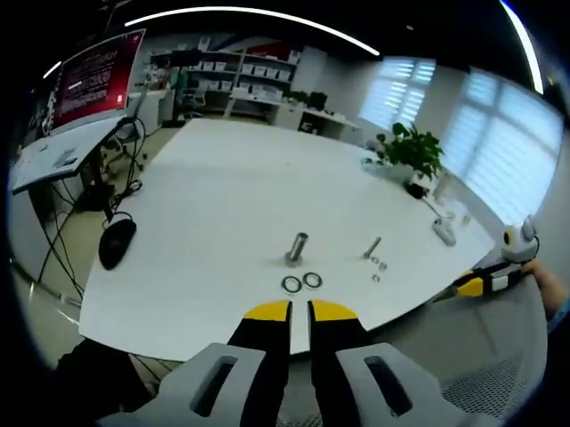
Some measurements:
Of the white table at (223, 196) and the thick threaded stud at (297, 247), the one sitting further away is the white table.
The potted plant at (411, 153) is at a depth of 83.2 centimetres.
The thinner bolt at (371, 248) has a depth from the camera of 39.7 centimetres.
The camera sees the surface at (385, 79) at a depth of 306.8 centimetres.
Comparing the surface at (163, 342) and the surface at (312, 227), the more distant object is the surface at (312, 227).
